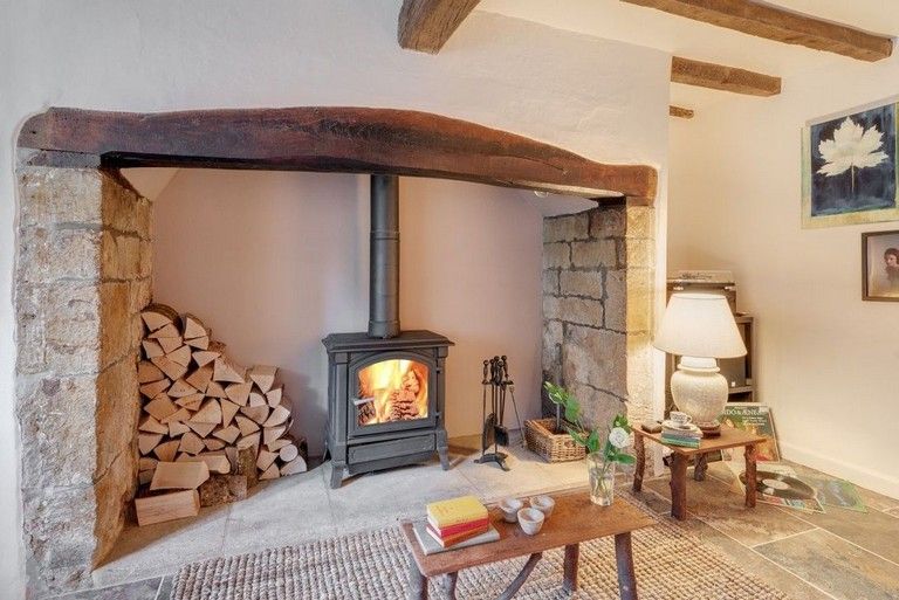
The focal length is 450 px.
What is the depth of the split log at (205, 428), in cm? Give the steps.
Edges: (187, 422), (219, 425)
Physical span ≈ 17.2 cm
Apparent span = √((219 − 187)² + (425 − 422)²) = 32 px
Distance = focal length × physical span ÷ apparent span = 450 × 17.2 ÷ 32 = 241.9 cm
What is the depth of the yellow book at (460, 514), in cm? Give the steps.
Edges: (427, 518), (486, 507)
Physical span ≈ 18.8 cm
Apparent span = √((486 − 427)² + (518 − 507)²) = 60 px
Distance = focal length × physical span ÷ apparent span = 450 × 18.8 ÷ 60 = 141.0 cm
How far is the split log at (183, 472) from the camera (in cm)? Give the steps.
Edges: (152, 476), (209, 473)
Physical span ≈ 28.6 cm
Apparent span = √((209 − 152)² + (476 − 473)²) = 57 px
Distance = focal length × physical span ÷ apparent span = 450 × 28.6 ÷ 57 = 225.8 cm
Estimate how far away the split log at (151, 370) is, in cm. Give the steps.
Edges: (137, 374), (164, 374)
Physical span ≈ 13.6 cm
Apparent span = 164 − 137 = 27 px
Distance = focal length × physical span ÷ apparent span = 450 × 13.6 ÷ 27 = 226.7 cm
